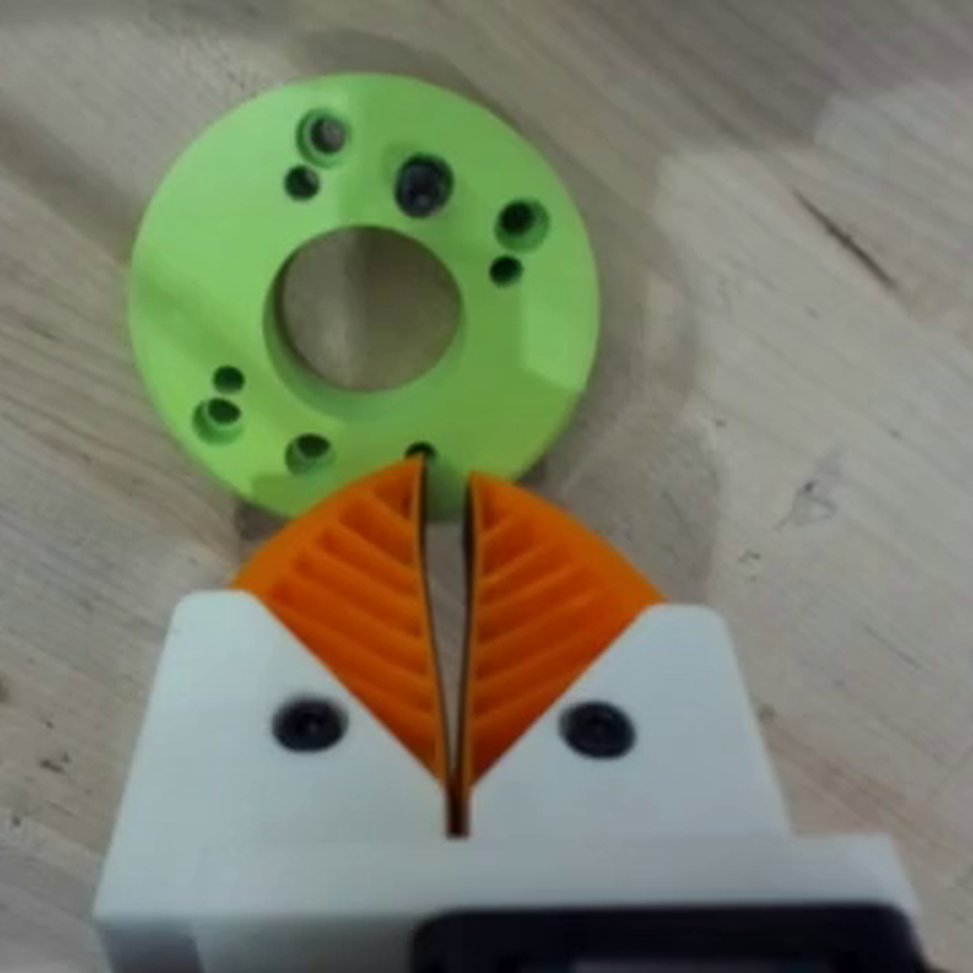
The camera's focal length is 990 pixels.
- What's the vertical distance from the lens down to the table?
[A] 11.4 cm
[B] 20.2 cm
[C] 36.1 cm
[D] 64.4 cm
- [B] 20.2 cm
